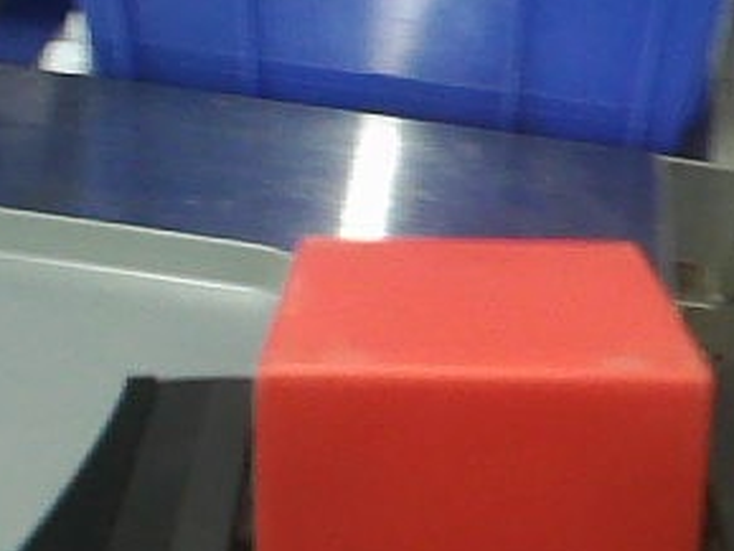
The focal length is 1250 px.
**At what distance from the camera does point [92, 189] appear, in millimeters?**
570 mm

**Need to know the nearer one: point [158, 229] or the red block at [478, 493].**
the red block at [478, 493]

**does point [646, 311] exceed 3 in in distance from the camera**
yes

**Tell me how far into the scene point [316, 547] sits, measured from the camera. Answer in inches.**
3.7 in

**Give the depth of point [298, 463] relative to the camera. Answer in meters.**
0.093 m

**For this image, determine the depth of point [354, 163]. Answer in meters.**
0.594 m

